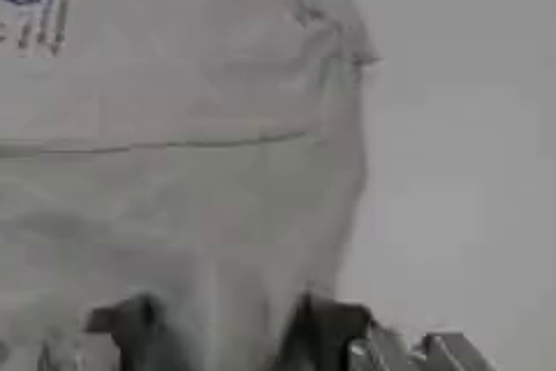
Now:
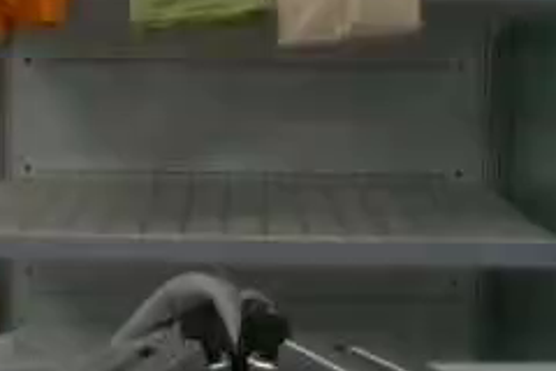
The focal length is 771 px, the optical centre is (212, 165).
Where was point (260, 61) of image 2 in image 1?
out of view
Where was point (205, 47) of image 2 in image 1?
out of view
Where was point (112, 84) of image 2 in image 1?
out of view
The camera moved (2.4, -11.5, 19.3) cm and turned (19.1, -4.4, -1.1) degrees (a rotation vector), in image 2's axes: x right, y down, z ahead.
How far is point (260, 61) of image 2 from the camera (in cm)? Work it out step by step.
Match in image 1: out of view, so can't triangulate
Depth ≈ 139.1 cm
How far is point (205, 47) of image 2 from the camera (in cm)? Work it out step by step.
Match in image 1: out of view, so can't triangulate
Depth ≈ 138.7 cm
